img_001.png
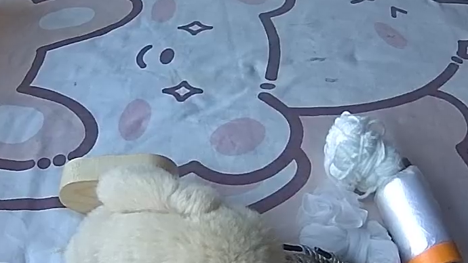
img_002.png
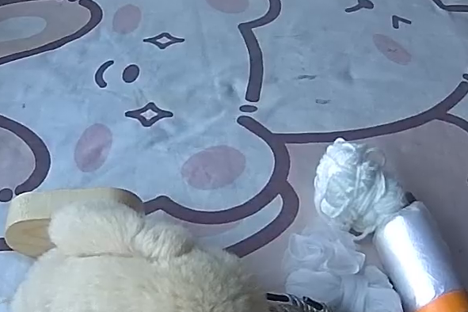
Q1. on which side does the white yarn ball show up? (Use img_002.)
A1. Right.

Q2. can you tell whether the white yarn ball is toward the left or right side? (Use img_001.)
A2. Right.

